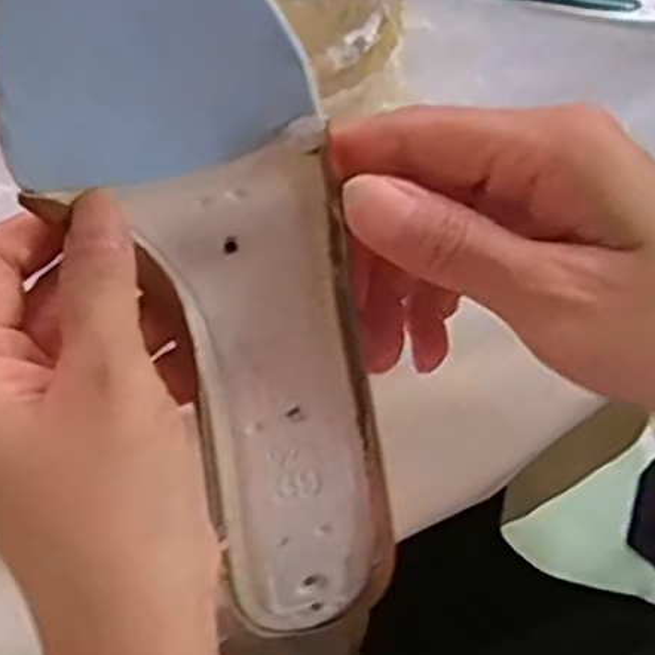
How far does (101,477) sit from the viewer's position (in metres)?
0.192

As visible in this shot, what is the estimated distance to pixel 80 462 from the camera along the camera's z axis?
19.1 cm

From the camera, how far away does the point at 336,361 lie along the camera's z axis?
25.5cm

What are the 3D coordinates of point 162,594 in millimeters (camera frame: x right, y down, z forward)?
(-36, 58, 195)

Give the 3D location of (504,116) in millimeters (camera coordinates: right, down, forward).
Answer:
(40, -50, 233)

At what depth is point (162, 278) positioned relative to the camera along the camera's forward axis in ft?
0.791

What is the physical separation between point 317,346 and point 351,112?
0.286ft

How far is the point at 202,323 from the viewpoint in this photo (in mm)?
248

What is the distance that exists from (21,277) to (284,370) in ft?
0.245

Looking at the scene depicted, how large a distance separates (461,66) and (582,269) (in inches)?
6.10

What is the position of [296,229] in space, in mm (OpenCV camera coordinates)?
(-9, -26, 249)

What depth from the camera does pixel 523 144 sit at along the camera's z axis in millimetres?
229

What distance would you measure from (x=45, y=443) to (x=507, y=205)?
12.5cm

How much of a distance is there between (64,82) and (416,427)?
17.9 centimetres

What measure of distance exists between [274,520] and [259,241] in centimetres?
8.0

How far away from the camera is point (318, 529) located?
0.273 metres

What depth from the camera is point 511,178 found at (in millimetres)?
233

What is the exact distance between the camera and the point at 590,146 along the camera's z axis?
22.6cm
